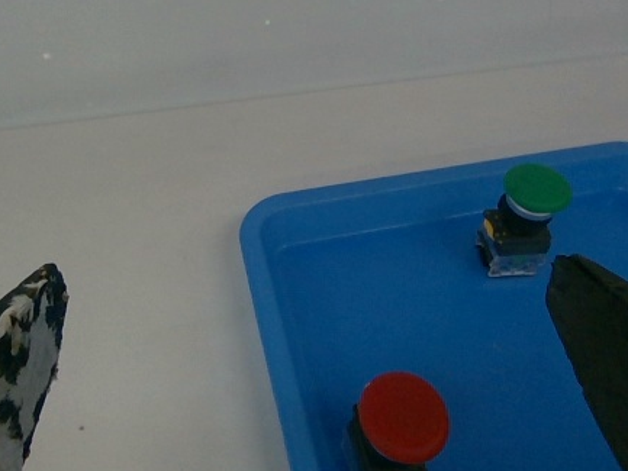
> What translation, in millimetres, carries the fingertip point onto the red button? Express it along the camera axes: x right, y forward, z up.
(50, 152, -87)
